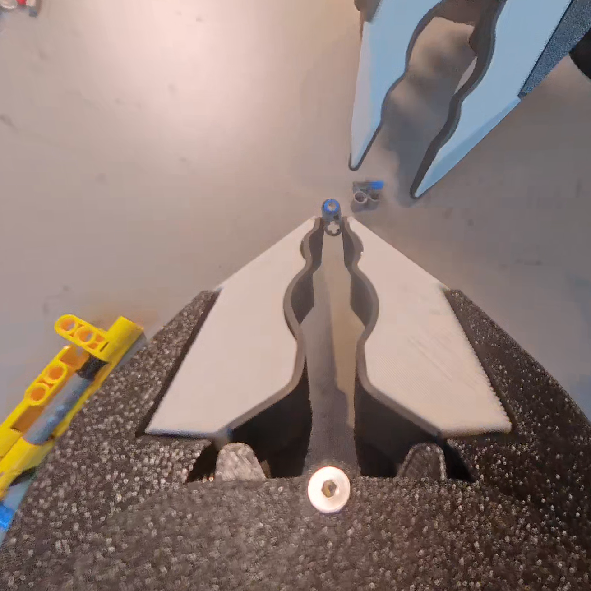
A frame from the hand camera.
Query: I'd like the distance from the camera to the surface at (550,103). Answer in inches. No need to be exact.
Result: Approximately 9 in.
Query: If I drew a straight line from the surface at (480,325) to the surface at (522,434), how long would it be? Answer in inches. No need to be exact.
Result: Approximately 1 in.
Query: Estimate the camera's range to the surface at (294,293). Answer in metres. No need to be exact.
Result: Approximately 0.10 m.
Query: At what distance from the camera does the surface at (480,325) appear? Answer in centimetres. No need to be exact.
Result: Approximately 8 cm.
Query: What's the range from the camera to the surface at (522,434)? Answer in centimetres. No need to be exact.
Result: Approximately 6 cm.
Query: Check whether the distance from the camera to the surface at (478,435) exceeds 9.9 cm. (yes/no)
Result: No.
